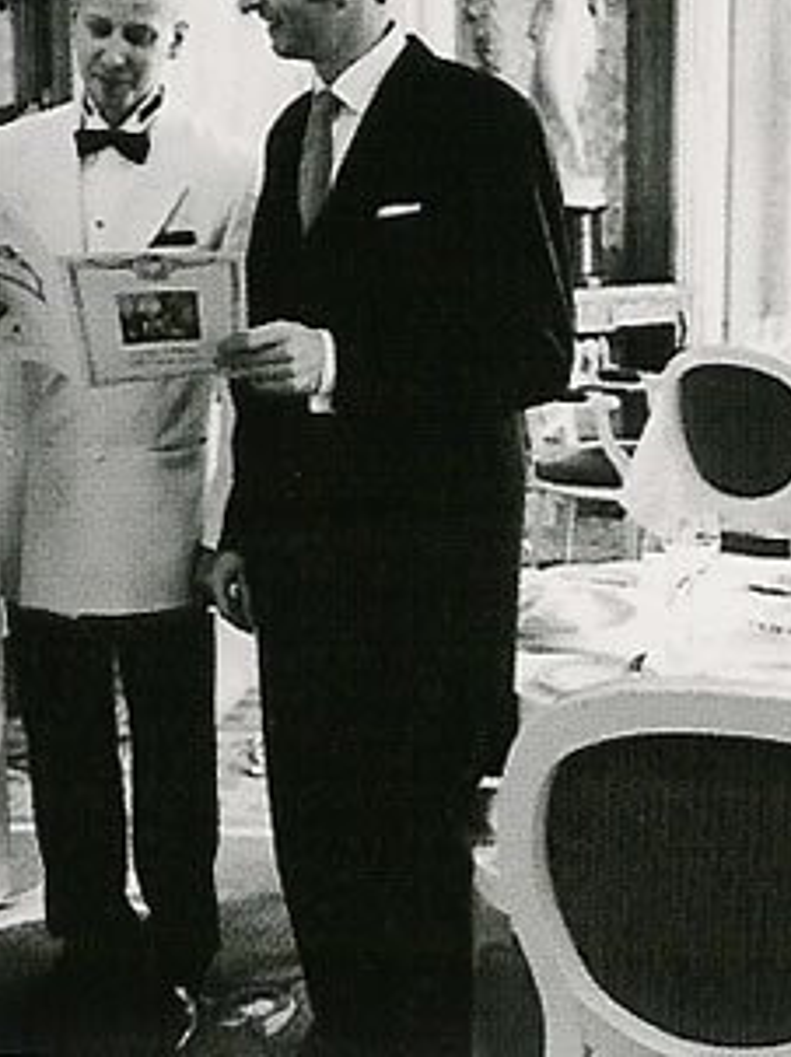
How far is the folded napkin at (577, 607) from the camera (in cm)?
286.9
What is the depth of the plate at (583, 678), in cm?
260.2
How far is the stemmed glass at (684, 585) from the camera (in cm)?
305.2
